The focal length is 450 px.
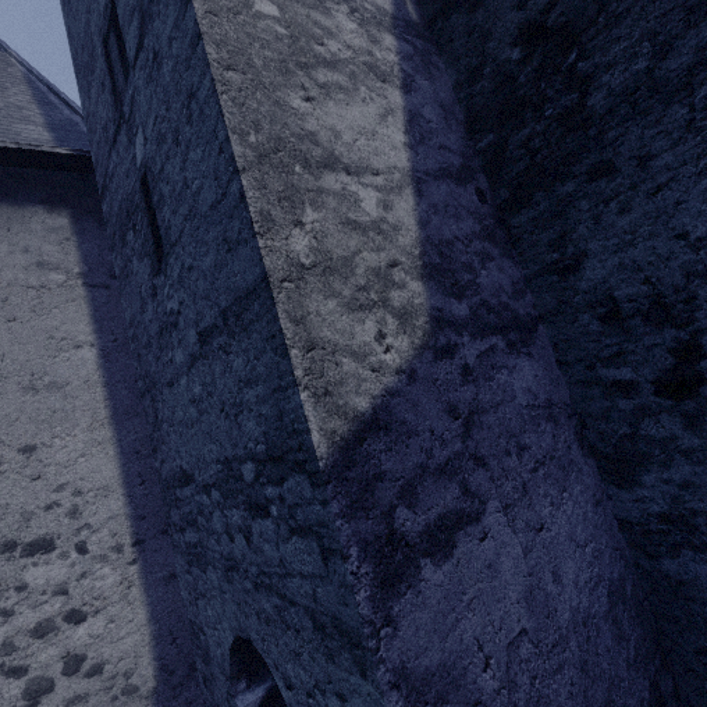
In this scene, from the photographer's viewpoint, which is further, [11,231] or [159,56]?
[11,231]

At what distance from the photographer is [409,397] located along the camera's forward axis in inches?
106

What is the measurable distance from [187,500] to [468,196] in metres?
3.65

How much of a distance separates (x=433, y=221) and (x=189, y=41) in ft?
6.46

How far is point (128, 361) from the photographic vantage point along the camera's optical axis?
586 cm

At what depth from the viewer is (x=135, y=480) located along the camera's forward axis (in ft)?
18.3

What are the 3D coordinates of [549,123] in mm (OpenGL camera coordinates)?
(1587, 1865, -3389)

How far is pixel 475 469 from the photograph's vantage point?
2816mm

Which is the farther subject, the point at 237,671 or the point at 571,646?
the point at 237,671

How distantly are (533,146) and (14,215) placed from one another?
5.94m

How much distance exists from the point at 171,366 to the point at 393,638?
111 inches

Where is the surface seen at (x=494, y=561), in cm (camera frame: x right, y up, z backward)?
(85, -124, -269)

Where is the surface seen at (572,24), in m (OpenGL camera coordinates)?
(1.66, 2.49, -3.11)

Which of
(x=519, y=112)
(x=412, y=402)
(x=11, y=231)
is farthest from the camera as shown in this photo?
(x=11, y=231)

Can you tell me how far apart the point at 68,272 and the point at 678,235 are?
21.1 feet

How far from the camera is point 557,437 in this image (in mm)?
3395

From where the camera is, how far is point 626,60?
2.88 metres

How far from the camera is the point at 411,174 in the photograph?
3.32 metres

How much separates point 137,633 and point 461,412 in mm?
4692

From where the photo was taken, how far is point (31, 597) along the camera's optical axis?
486 cm

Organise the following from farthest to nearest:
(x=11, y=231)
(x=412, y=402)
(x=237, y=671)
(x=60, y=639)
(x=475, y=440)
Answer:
(x=11, y=231)
(x=60, y=639)
(x=237, y=671)
(x=475, y=440)
(x=412, y=402)

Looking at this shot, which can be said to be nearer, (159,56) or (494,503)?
(494,503)

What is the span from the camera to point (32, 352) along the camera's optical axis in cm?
534
